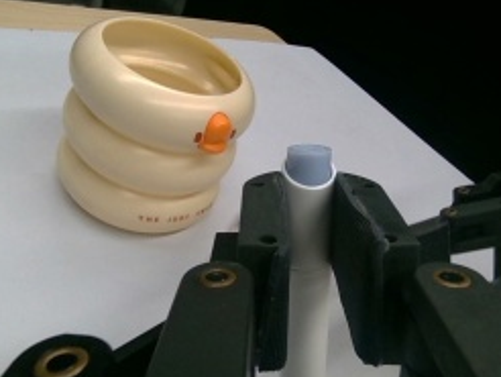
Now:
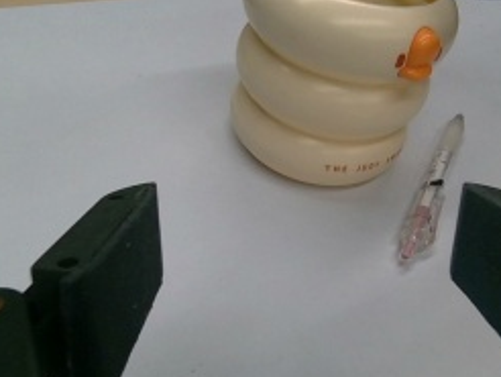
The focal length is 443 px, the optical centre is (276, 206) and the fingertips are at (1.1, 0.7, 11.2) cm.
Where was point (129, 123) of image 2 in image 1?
out of view
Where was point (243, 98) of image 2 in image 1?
[67, 151]
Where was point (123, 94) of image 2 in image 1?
out of view
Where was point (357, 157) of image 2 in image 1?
[167, 211]
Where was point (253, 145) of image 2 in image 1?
[76, 193]
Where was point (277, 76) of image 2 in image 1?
[98, 136]
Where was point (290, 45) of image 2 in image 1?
[108, 114]
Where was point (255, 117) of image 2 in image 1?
[78, 168]
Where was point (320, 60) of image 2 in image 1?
[133, 129]
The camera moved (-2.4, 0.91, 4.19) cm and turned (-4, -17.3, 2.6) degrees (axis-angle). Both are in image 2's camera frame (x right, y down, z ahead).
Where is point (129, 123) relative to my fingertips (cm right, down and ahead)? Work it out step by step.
In image 1: out of view, so can't triangulate
Depth by eye: about 25.0 cm
Right of the camera = (x - centre x) * depth / focal length = (129 - 276) * 25.0 / 443 = -8.3 cm
Down from the camera = (y - centre y) * depth / focal length = (123 - 206) * 25.0 / 443 = -4.7 cm
Offset = (right, down, depth) - fingertips = (-8.3, -4.7, 25.0) - (1.1, 0.7, 11.2) = (-9.4, -5.4, 13.8) cm
Would the fingertips close on that exact spot? no
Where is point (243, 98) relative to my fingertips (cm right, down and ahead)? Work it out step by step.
In image 1: (67, 151)
Lens distortion: small
Corrected for the turn = (67, 151) rotated by (4, 17.3, -2.6) degrees = (210, 131)
Parallax in x = 210 - 243 = -33 px
Pixels from centre = 210 - 276 = -66 px
Depth = (focal length * move right - pixels from centre * move ahead) / parallax = (443 * (-2.4) - (-66) * 4.19) / (-33) = (-1063.2 - (-276.54)) / (-33) = -786.66 / (-33) = 23.8 cm
Right of the camera = (x - centre x) * depth / focal length = (243 - 276) * 23.8 / 443 = -1.8 cm
Down from the camera = (y - centre y) * depth / focal length = (98 - 206) * 23.8 / 443 = -5.8 cm
Offset = (right, down, depth) - fingertips = (-1.8, -5.8, 23.8) - (1.1, 0.7, 11.2) = (-2.9, -6.5, 12.6) cm
Would the fingertips close on that exact spot? no
